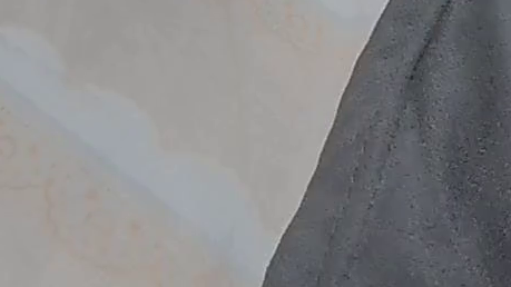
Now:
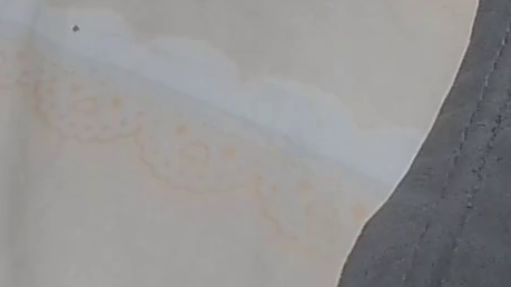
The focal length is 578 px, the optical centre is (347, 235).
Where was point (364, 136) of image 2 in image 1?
[162, 158]
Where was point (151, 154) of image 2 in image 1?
out of view
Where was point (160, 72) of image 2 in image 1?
out of view
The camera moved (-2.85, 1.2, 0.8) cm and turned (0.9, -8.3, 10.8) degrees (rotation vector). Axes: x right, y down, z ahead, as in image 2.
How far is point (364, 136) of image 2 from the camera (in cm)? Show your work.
In image 1: (162, 158)
Lens distortion: too large to triangulate
Estimated depth ≈ 12.1 cm
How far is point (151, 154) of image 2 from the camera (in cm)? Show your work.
In image 1: out of view, so can't triangulate
Estimated depth ≈ 11.5 cm
